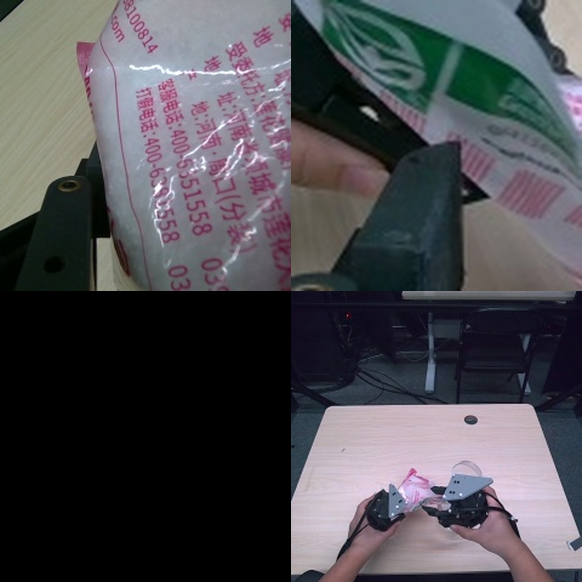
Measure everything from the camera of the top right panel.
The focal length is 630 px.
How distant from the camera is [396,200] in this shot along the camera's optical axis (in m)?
0.08

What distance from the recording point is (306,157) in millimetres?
201

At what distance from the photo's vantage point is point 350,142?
0.20 meters

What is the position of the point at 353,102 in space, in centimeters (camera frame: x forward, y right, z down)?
(19.4, -2.4, -1.3)

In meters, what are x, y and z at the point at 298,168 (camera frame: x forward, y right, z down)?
(0.202, -0.042, 0.007)

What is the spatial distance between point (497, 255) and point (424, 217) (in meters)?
0.22

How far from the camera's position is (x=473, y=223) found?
0.998 feet

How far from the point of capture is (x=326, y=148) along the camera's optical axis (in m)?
0.20

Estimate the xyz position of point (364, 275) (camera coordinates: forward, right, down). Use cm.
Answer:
(7.1, -0.8, 1.4)

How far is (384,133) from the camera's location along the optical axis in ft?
0.64

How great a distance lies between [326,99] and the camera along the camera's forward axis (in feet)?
0.62

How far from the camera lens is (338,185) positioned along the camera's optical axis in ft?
0.68

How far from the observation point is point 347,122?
191 mm
